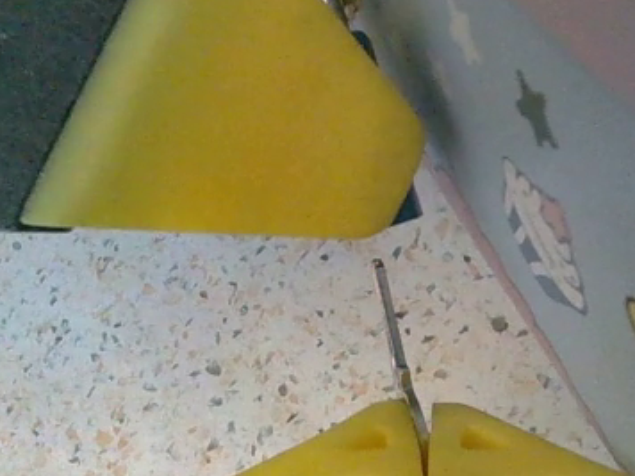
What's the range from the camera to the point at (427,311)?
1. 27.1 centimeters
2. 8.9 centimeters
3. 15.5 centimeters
3
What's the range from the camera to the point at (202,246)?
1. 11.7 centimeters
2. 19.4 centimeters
2
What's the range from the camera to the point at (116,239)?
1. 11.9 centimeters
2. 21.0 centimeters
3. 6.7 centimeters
2
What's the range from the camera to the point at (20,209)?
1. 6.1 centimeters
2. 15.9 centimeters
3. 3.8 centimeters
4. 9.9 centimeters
1
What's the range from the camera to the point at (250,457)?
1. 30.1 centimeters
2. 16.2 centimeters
2
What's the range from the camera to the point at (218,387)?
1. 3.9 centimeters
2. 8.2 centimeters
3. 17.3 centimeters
3
